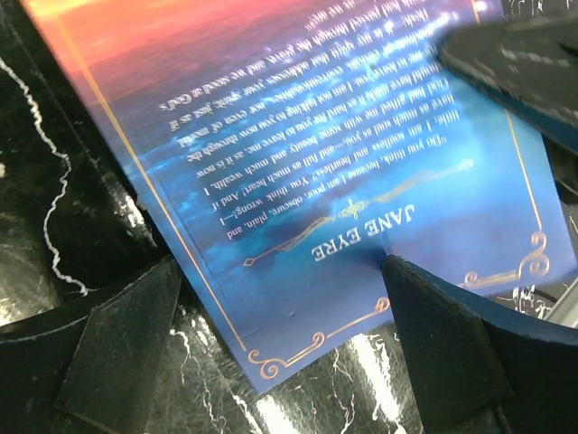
* **distance camera to pixel (362,292):** 15.2 centimetres
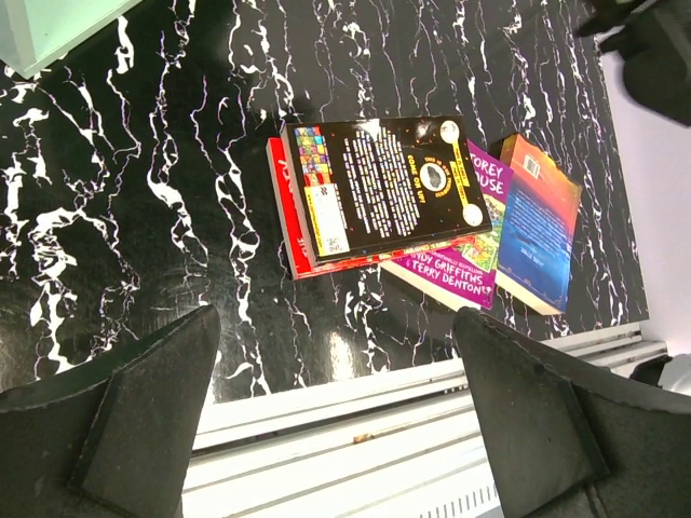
* **distance camera to pixel (429,490):** 43.4 centimetres
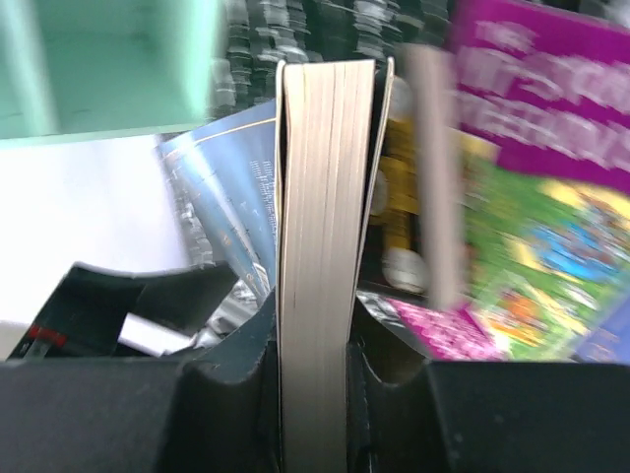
* **distance camera to pixel (33,204):** 64.7 centimetres
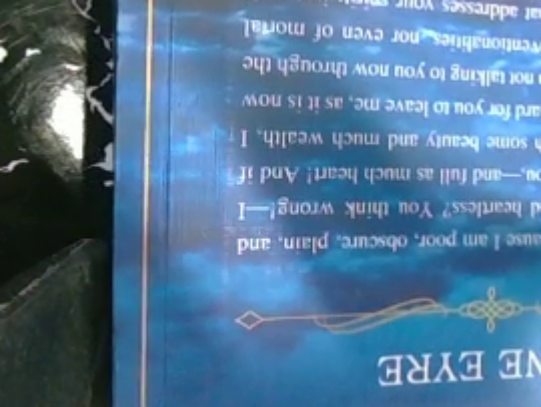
* **distance camera to pixel (485,171):** 14.5 centimetres
